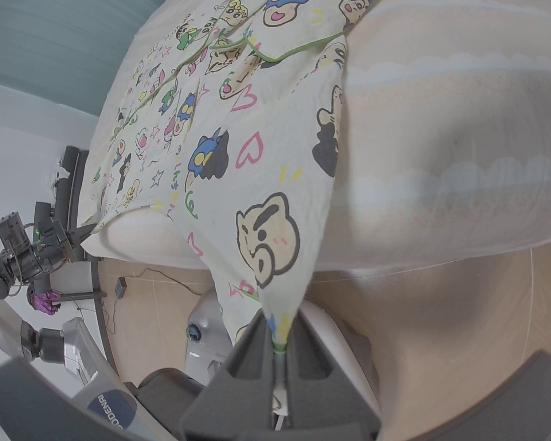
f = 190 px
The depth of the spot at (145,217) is two hundred seventeen millimetres.
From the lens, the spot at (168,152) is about one hundred seventy-seven millimetres away.
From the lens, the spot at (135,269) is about one thousand seventy-two millimetres away.
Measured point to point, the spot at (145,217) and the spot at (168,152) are ninety-seven millimetres apart.
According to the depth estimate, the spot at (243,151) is one hundred six millimetres from the camera.
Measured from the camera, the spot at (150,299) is nine hundred fifty millimetres away.
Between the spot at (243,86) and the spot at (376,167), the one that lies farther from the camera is the spot at (243,86).
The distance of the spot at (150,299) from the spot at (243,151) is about one thousand two hundred nineteen millimetres.
